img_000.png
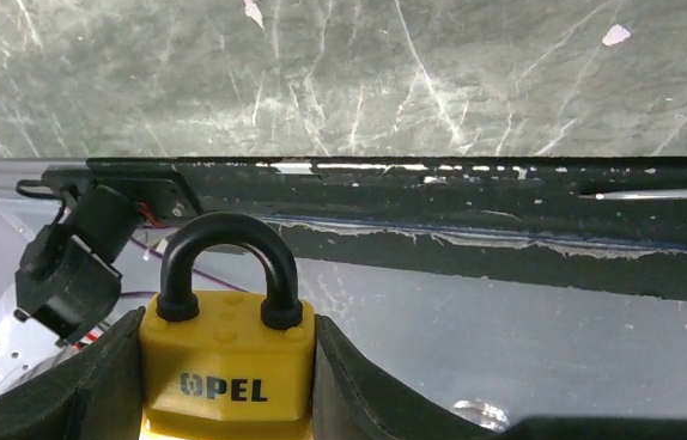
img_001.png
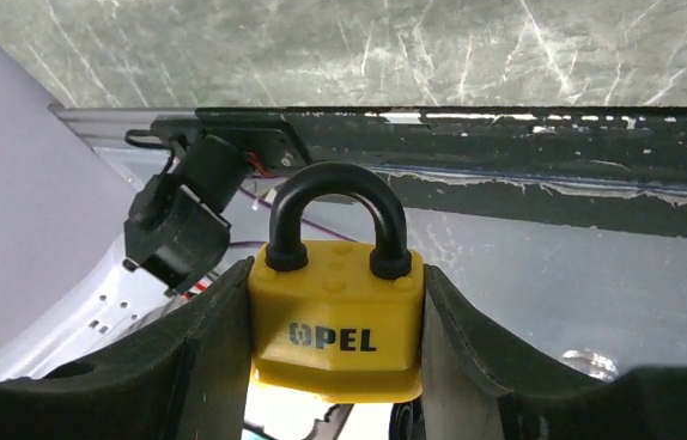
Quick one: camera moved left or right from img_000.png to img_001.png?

left

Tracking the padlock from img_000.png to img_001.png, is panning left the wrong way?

yes

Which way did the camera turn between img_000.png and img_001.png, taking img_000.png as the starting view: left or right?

left

